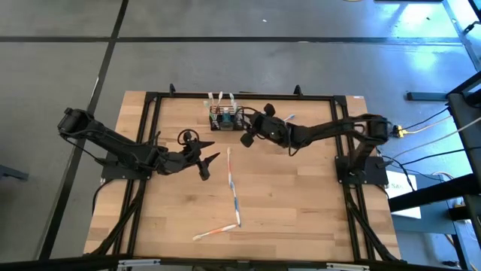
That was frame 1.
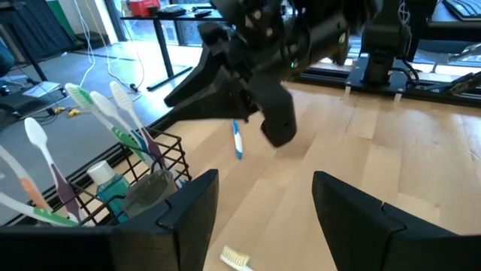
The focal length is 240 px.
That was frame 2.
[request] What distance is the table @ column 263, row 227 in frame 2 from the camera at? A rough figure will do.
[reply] 31 centimetres.
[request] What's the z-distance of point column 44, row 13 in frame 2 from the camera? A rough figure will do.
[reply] 378 centimetres.
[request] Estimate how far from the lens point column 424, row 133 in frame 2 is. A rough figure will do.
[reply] 44 centimetres.
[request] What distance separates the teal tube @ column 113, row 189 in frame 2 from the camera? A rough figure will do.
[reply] 28 centimetres.
